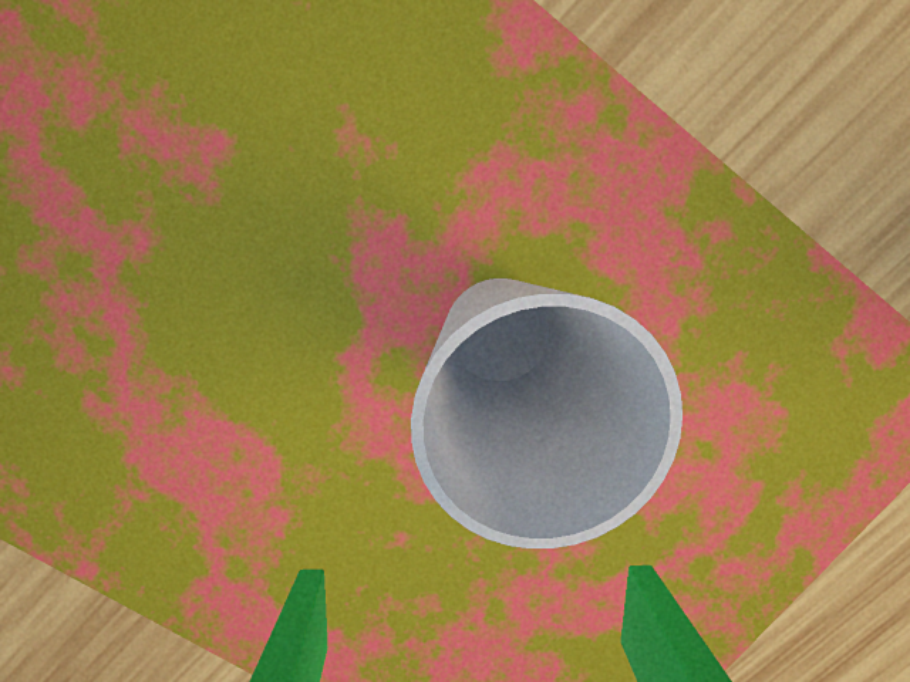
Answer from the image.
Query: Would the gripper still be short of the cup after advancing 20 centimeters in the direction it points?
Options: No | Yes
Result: No
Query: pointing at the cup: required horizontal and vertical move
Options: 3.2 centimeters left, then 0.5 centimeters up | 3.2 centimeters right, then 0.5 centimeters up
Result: 3.2 centimeters right, then 0.5 centimeters up
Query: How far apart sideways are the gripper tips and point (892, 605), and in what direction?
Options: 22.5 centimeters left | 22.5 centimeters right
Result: 22.5 centimeters right
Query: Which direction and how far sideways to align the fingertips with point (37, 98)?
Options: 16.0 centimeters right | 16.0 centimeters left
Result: 16.0 centimeters left
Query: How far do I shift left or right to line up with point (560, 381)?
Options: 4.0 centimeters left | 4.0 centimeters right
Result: 4.0 centimeters right
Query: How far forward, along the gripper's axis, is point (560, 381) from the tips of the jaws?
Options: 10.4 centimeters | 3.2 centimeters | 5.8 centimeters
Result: 10.4 centimeters
